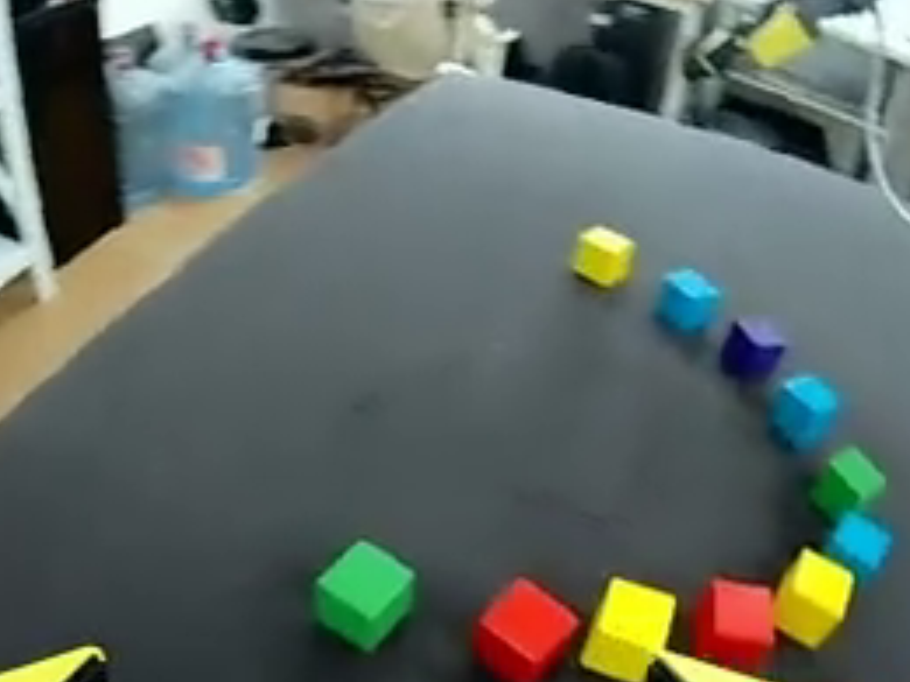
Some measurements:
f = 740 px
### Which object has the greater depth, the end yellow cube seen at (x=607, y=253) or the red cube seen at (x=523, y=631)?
the end yellow cube

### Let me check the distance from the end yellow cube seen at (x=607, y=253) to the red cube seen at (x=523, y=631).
around 326 mm

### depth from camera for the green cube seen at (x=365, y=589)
around 296 mm

